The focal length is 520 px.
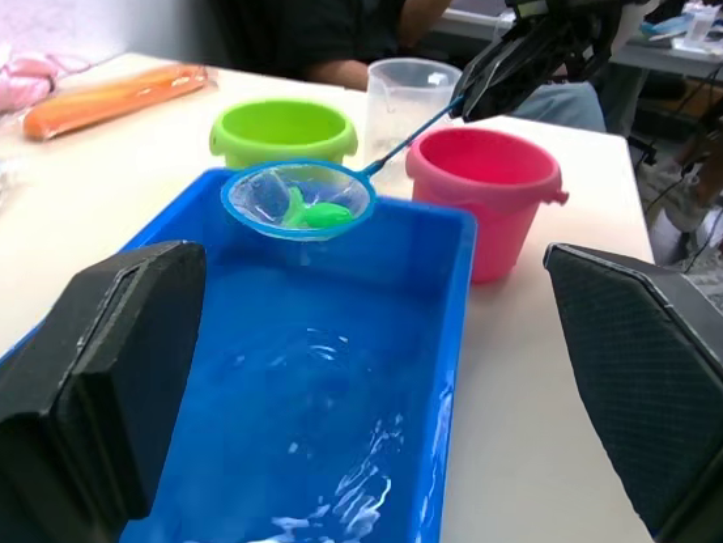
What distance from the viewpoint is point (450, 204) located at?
0.349 m

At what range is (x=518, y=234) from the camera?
374mm

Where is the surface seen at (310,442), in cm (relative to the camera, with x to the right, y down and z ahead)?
(-2.7, 8.9, 26.5)

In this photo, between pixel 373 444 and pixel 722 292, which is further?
pixel 722 292

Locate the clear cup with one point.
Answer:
(404, 96)

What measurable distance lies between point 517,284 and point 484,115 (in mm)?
130

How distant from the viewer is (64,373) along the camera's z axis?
0.056 meters

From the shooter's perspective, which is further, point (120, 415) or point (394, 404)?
point (394, 404)

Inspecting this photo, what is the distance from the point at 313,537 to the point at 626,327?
197 mm

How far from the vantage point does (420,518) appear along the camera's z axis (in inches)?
6.86

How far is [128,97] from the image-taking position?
65.7cm

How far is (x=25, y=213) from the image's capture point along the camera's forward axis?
46.0 centimetres

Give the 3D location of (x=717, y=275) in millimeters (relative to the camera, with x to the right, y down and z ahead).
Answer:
(996, 11, 1450)

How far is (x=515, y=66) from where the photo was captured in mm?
323

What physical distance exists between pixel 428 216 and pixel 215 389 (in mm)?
167

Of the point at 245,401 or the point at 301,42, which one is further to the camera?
the point at 301,42

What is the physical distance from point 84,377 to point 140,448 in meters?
0.015

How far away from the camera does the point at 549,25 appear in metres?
0.312
